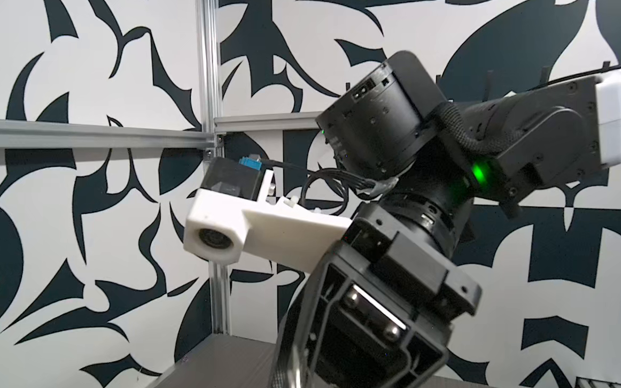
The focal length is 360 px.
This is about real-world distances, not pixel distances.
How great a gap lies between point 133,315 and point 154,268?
8.8 cm

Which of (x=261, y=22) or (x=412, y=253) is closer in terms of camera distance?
(x=412, y=253)

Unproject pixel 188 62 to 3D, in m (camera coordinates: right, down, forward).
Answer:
(-0.255, -0.255, 0.758)

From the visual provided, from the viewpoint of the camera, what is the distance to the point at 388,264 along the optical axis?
16.0cm

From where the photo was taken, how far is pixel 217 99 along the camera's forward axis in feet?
2.645

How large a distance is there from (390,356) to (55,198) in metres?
0.519

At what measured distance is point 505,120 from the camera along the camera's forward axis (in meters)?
0.236

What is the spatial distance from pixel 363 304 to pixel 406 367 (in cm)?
3.0

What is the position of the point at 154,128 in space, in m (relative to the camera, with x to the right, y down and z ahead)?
(-0.291, -0.113, 0.664)

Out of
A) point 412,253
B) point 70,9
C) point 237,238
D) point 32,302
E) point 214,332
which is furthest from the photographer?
point 214,332

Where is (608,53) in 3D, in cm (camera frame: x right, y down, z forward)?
(46.4, -20.2, 59.5)

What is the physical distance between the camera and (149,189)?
658mm

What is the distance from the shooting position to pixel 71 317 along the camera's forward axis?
0.507m

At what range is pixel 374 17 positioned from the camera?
69.8 cm

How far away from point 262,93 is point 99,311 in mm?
500

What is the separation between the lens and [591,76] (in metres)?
0.232

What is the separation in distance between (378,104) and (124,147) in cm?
47.7

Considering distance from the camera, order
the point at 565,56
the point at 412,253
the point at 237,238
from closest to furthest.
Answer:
the point at 412,253 < the point at 237,238 < the point at 565,56

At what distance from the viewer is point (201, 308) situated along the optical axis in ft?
2.631

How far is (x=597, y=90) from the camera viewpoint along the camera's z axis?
231 mm

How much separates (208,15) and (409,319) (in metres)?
0.791

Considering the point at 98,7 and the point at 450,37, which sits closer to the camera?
the point at 98,7

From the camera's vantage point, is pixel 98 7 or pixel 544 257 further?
pixel 544 257
